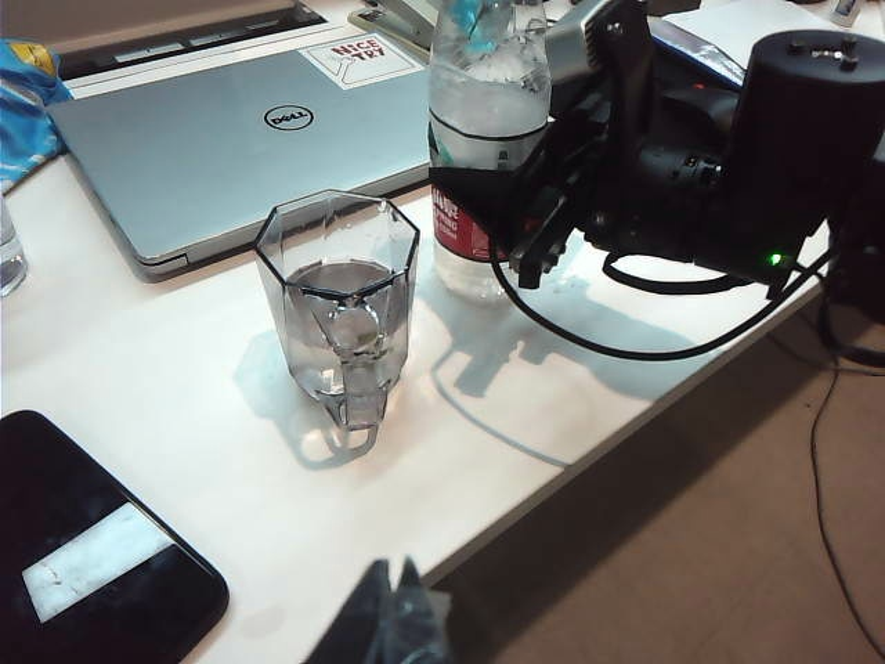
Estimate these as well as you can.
[request] my fingertips and the bottle located at [490, 69]: how far apart?
[reply] 27.5 cm
